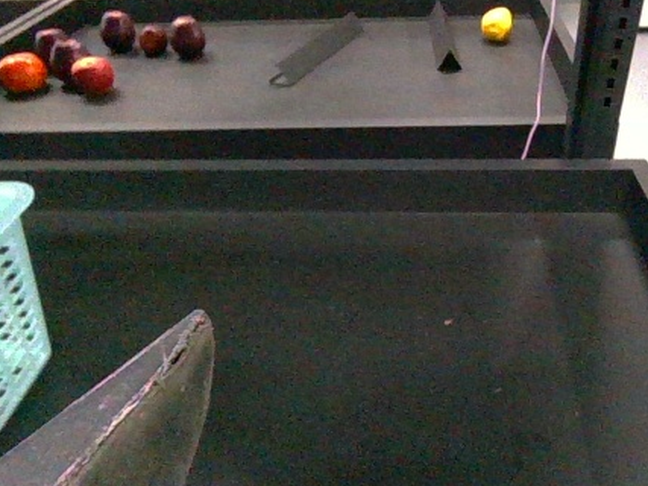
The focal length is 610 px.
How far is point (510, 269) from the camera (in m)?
0.720
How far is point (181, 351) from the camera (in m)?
0.085
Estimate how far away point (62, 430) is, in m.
0.071
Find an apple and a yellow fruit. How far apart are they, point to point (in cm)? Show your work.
Apple: pixel (93, 73), depth ≈ 113.5 cm
Yellow fruit: pixel (497, 20), depth ≈ 132.1 cm
Offset across the image ≈ 80.4 cm
Depth offset = 132.1 - 113.5 = 18.6 cm
Distance = √(offset across the image² + depth offset²) = √(80.4² + 18.6²) = 82.5 cm
